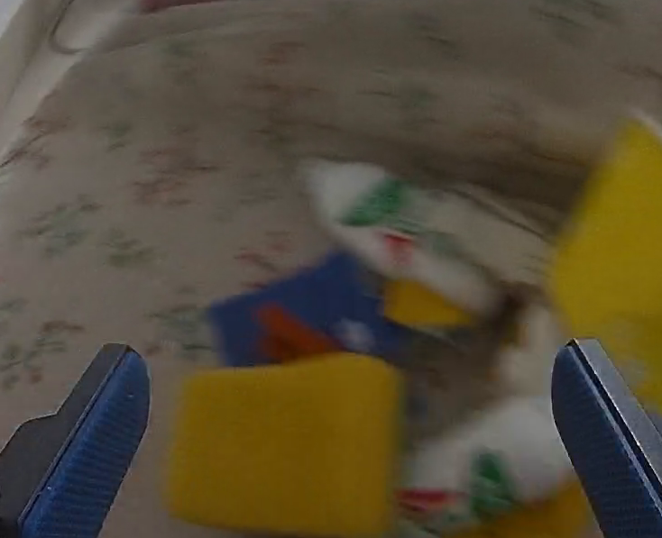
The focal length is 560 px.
Ranking the point at x=172, y=132 and the point at x=41, y=435 by distance from the camera, which comes out farther?
Options: the point at x=172, y=132 | the point at x=41, y=435
the point at x=172, y=132

What is the true 3D distance from the point at x=41, y=435 to the point at x=243, y=214?
Options: 0.259 m | 0.143 m
0.259 m

Need to know if the point at x=624, y=478 is further from the camera than the point at x=504, y=57.
Options: No | Yes
No

